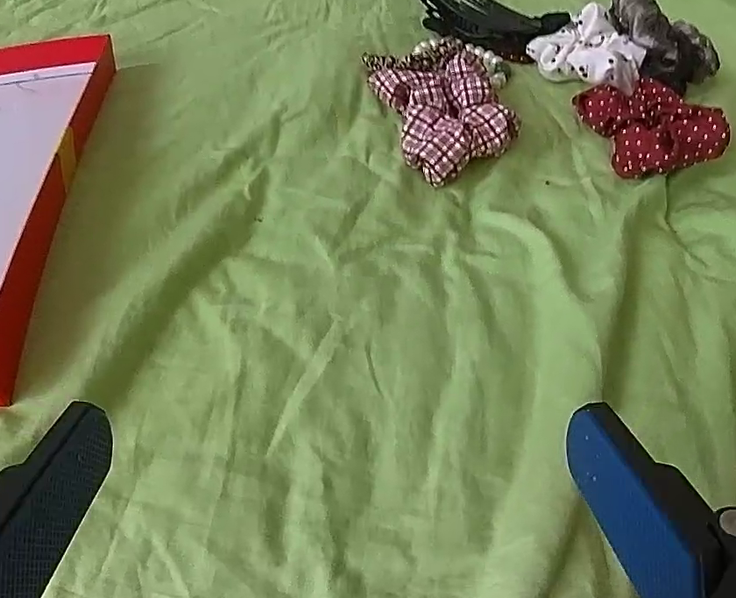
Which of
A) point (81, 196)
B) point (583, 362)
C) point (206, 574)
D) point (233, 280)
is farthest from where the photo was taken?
point (81, 196)

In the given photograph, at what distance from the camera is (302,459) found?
0.186m

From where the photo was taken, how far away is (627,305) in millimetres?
221

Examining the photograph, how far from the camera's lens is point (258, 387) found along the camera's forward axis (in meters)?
0.199

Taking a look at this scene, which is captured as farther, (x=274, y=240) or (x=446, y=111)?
(x=446, y=111)

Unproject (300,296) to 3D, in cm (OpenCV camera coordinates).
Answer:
(-2.8, -0.1, 22.4)

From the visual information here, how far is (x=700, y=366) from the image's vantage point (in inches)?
8.20

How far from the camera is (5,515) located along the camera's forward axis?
0.065 m

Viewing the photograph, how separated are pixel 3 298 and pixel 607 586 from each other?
0.255 metres

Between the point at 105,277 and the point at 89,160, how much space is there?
9.2cm

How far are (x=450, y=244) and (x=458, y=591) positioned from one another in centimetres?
15.2

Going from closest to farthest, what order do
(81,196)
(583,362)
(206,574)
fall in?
(206,574) < (583,362) < (81,196)

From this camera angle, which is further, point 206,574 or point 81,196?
point 81,196

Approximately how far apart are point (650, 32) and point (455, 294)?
0.251m

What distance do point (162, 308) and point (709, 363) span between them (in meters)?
0.243

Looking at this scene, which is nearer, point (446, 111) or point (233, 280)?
point (233, 280)

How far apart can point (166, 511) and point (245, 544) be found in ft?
0.100

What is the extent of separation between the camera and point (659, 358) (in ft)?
0.693

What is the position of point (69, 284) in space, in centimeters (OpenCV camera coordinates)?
(-13.7, -0.4, 22.1)

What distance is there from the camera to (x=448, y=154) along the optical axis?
0.262m

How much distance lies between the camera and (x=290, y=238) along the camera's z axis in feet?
0.805

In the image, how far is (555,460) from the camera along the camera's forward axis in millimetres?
185

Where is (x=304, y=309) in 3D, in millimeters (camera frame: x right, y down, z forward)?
(-26, 5, 220)
